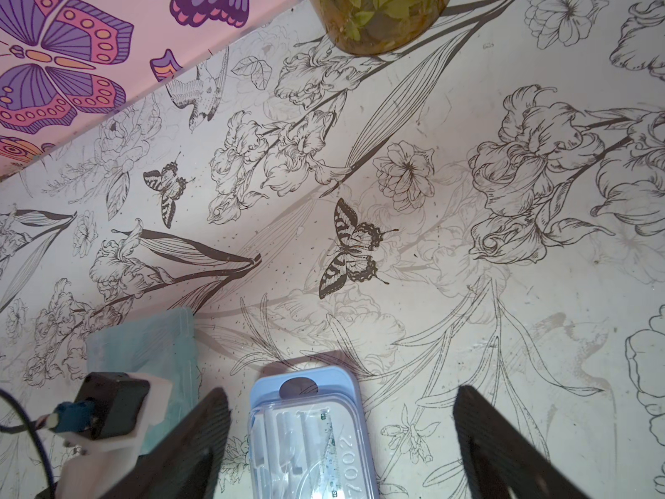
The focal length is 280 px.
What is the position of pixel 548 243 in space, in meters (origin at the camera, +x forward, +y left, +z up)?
(0.207, -0.164, 0.004)

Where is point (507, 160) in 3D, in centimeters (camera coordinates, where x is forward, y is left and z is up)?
(22.6, -14.5, 6.8)

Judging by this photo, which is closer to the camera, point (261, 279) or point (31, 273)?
point (261, 279)

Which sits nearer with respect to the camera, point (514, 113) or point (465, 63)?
point (514, 113)

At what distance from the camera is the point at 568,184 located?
208 mm

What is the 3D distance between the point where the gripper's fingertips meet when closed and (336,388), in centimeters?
15.3

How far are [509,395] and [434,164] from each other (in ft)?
0.589

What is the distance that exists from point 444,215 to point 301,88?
0.209 m

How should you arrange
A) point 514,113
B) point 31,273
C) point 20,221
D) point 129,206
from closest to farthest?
point 514,113
point 129,206
point 31,273
point 20,221

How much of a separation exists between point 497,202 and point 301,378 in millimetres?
217

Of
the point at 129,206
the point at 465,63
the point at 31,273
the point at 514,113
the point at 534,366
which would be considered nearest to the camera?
the point at 534,366

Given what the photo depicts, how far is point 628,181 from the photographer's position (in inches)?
7.66

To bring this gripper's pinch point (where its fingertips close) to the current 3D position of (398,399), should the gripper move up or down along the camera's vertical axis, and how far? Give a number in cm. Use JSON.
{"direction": "down", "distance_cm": 6.6}

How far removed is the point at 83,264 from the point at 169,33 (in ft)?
1.056

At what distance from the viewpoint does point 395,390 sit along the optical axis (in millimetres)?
233

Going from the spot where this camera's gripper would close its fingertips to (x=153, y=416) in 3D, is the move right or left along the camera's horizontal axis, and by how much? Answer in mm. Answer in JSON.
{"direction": "left", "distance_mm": 131}

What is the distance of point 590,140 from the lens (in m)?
0.206

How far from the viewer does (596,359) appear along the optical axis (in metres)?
0.187

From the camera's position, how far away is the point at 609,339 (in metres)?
0.186

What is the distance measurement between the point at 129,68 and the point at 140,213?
8.34 inches

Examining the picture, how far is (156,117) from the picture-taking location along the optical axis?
0.401m

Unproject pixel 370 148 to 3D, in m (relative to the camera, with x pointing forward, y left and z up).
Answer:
(0.273, -0.037, 0.093)

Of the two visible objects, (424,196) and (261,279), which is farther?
(261,279)

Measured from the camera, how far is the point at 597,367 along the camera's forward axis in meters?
0.186

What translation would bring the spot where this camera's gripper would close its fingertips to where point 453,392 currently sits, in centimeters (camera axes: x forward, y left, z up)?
(12.0, -9.0, -5.4)

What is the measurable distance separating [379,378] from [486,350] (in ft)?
0.287

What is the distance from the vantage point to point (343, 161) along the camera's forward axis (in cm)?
28.1
